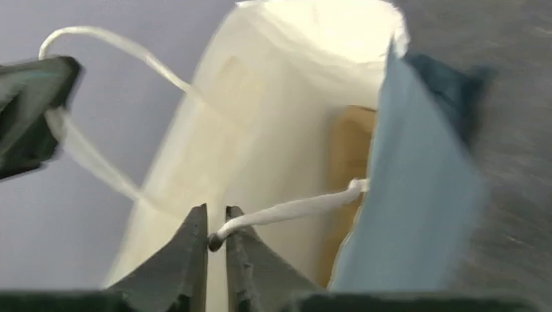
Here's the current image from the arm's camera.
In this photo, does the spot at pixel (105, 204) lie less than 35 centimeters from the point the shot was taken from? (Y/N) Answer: N
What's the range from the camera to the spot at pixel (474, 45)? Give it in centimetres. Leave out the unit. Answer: 66.0
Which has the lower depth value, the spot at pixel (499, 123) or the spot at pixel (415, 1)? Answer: spot at pixel (499, 123)
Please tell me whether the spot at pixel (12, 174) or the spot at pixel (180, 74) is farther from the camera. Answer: spot at pixel (180, 74)
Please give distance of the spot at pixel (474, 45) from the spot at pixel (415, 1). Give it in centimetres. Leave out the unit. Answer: 17.7
